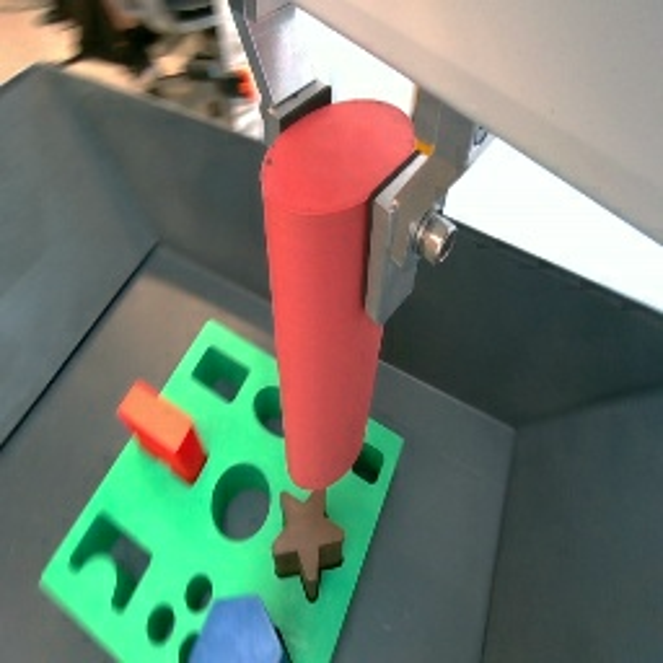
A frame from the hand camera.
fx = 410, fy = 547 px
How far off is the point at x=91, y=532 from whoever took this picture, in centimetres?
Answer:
around 34.8 centimetres
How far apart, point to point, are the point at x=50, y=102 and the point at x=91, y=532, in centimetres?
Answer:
around 39.7 centimetres
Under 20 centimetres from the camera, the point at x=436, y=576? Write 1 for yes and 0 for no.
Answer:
0
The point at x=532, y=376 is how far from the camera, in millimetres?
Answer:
around 408 millimetres
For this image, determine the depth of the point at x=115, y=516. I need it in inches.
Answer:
around 13.7 inches
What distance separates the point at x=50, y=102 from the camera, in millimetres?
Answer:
around 494 millimetres
